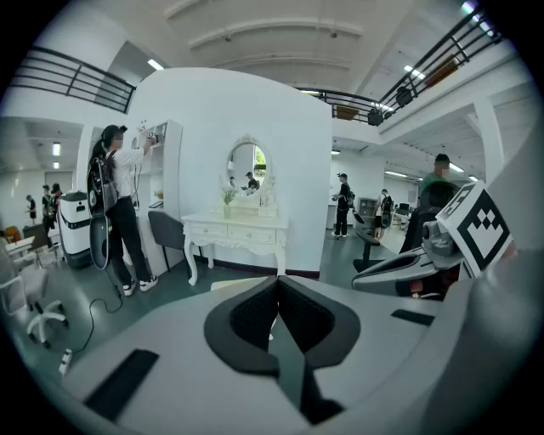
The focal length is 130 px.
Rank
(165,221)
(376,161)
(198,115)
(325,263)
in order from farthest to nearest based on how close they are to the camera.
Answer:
(376,161) > (325,263) > (198,115) > (165,221)

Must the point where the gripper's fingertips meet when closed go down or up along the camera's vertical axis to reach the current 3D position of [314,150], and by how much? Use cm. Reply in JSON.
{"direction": "up", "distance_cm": 71.4}

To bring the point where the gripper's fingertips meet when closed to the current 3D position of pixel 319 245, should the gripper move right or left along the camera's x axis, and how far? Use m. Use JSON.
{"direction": "right", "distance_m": 0.493}

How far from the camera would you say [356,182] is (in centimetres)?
352.7

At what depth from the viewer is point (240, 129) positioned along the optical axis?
1.203 m

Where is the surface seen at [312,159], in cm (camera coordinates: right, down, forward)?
(38.4, -57.2, 121.1)

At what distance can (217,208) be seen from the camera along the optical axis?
49.48 inches

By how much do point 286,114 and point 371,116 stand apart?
3.357m

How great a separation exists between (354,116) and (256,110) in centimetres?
313.7

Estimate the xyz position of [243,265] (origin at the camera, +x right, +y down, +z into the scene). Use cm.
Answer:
(-37.7, 61.0, 146.5)

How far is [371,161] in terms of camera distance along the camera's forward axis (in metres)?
3.366

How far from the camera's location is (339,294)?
7.1cm

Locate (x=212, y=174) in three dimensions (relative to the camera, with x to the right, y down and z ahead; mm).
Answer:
(-693, -459, 1318)

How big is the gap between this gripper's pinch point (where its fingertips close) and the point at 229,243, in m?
0.975

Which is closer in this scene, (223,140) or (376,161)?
(223,140)

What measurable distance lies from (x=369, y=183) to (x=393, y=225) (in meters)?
1.519

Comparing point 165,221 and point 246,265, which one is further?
point 246,265

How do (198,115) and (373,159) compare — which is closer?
(198,115)

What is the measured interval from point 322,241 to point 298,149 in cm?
102.5

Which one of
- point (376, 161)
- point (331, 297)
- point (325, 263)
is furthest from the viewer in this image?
point (376, 161)

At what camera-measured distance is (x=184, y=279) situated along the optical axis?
3.720 feet

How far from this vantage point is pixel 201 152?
1.286 m

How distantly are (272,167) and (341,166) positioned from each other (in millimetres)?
3218

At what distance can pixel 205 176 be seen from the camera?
52.29 inches

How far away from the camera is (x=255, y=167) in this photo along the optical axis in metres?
1.286

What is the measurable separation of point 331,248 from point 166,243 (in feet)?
8.310

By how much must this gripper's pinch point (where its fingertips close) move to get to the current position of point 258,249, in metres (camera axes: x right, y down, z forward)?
(-0.130, 0.211, 0.856)
